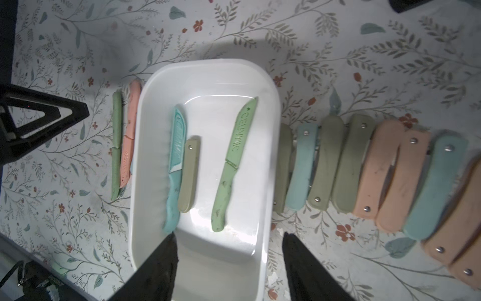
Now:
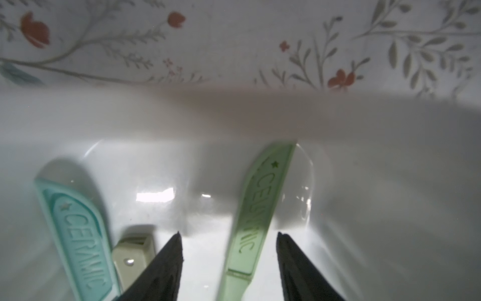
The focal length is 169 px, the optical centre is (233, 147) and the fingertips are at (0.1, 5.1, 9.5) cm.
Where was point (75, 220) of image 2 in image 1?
[179, 124]
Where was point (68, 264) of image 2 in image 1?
[171, 143]
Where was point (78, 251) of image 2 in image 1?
[176, 139]
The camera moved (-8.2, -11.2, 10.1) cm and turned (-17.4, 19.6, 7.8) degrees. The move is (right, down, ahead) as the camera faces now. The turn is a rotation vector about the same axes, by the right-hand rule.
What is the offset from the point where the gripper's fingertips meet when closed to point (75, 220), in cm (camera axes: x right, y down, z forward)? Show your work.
Same point in image 1: (179, 124)
Lens distortion: small
Without the rotation = (179, 124) rotated by (17.4, -19.6, -7.8) degrees = (86, 71)
Parallax in y = 71 - 220 = -149 px
Pixels from centre = 71 - 147 = -76 px
Depth = (focal length * move down - pixels from centre * move ahead) / parallax = (169 * (-11.2) - (-76) * 10.1) / (-149) = (-1892.8 - (-767.6)) / (-149) = -1125.2 / (-149) = 7.6 cm
Right of the camera: about -7.1 cm
Down from the camera: about 3.0 cm
From the fingertips = (right, down, depth) - fingertips = (-7.1, 3.0, 7.6) - (0.1, 5.1, 9.5) = (-7.2, -2.1, -1.9) cm
Between the fingers? no
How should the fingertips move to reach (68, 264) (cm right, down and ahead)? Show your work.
Same point in image 1: (171, 143)
Lens distortion: small
Without the rotation = (171, 143) rotated by (17.4, -19.6, -7.8) degrees = (82, 98)
Parallax in y = 98 - 264 = -166 px
Pixels from centre = 98 - 147 = -49 px
Depth = (focal length * move down - pixels from centre * move ahead) / parallax = (169 * (-11.2) - (-49) * 10.1) / (-166) = (-1892.8 - (-494.9)) / (-166) = -1397.9 / (-166) = 8.4 cm
Right of the camera: about -8.3 cm
Down from the camera: about 5.5 cm
From the fingertips = (right, down, depth) - fingertips = (-8.3, 5.5, 8.4) - (0.1, 5.1, 9.5) = (-8.4, 0.4, -1.1) cm
Between the fingers? no
